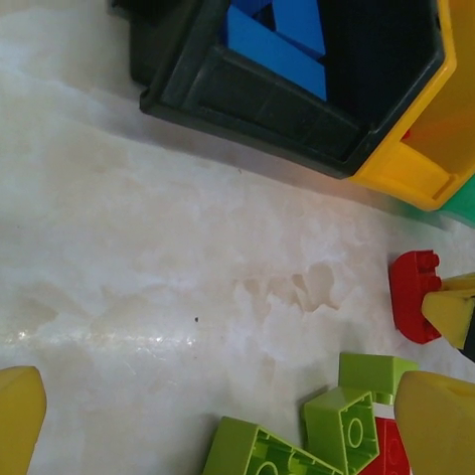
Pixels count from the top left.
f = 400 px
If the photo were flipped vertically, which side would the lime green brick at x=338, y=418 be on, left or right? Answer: Right.
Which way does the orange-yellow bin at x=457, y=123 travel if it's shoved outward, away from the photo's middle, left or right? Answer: Right.
